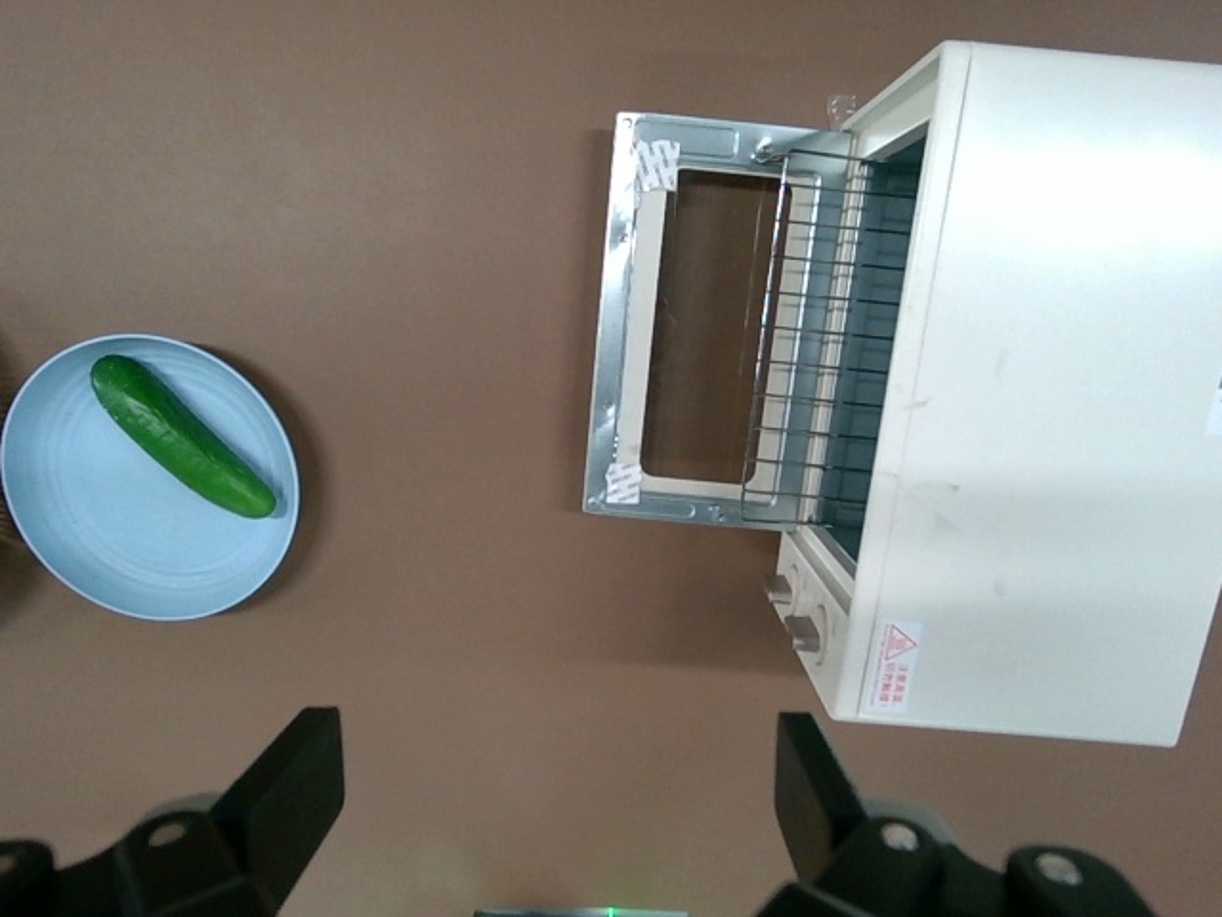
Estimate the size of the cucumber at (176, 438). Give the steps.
Real span ≈ 16.1 cm
Edges: (97, 361), (256, 517)
Span in the image = √((256 - 97)² + (517 - 361)²) = 223 px
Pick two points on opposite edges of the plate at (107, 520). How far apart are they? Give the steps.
Real span ≈ 22.6 cm
Edges: (41, 367), (258, 585)
Span in the image = √((258 - 41)² + (585 - 367)²) = 308 px
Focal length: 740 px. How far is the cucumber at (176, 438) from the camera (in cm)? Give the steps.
Distance from the camera = focal length · real span / span in the image = 740 · 16.1 / 223 = 53.4 cm
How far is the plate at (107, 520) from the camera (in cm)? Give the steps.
Distance from the camera = focal length · real span / span in the image = 740 · 22.6 / 308 = 54.3 cm
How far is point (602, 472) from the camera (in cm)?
55.9
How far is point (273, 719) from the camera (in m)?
0.633
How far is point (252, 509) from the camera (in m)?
0.561
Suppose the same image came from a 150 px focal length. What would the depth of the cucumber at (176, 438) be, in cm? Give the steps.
Distance from the camera = focal length · real span / span in the image = 150 · 16.1 / 223 = 10.8 cm
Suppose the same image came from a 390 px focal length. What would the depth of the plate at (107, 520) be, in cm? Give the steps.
Distance from the camera = focal length · real span / span in the image = 390 · 22.6 / 308 = 28.6 cm
